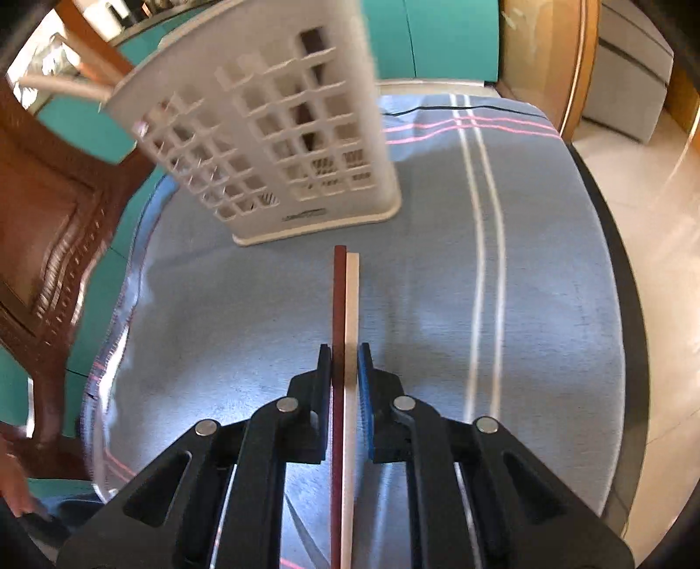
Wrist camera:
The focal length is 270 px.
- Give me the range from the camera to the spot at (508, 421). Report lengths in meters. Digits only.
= 0.120
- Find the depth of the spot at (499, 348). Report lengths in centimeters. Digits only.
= 14.0
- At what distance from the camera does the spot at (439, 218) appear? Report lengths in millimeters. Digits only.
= 184
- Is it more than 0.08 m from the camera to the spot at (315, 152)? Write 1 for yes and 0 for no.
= 1
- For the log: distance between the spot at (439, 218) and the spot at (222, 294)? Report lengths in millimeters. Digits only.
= 181
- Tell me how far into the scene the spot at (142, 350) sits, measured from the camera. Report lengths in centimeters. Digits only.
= 20.1
